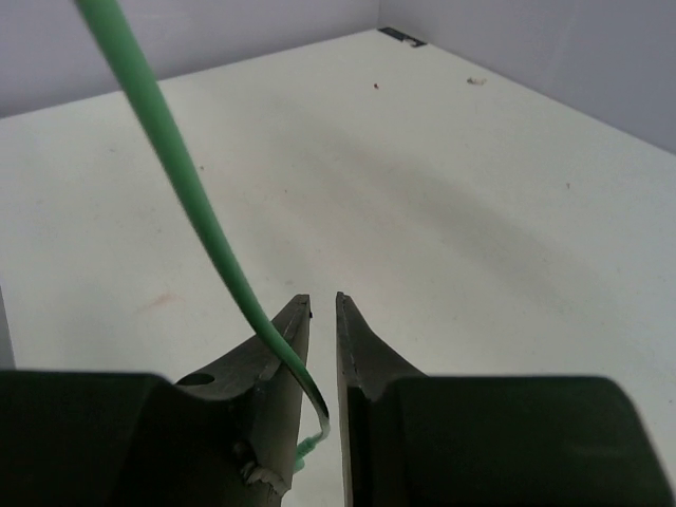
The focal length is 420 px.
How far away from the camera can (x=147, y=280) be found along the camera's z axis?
13.87 inches

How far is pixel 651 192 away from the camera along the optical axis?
0.45 meters

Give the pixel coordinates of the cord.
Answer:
(170, 138)

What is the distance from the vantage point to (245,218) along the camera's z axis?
16.12 inches

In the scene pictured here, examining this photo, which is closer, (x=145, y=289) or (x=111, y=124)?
(x=145, y=289)

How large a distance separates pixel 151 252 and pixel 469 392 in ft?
1.26

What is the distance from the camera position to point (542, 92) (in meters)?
0.61

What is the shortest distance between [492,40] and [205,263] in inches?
22.58

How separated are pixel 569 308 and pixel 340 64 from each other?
523 mm

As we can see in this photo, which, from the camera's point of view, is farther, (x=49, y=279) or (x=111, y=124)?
(x=111, y=124)

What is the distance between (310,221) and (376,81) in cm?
33.4

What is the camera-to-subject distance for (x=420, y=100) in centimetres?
58.8

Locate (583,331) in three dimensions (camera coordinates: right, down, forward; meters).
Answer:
(0.194, 0.057, 0.325)

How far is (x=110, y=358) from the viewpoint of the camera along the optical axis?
0.30 meters

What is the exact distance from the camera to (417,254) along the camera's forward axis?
14.93 inches

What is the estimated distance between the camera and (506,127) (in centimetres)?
54.3

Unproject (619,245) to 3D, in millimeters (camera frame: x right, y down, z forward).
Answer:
(269, -14, 392)

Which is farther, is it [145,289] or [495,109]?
[495,109]
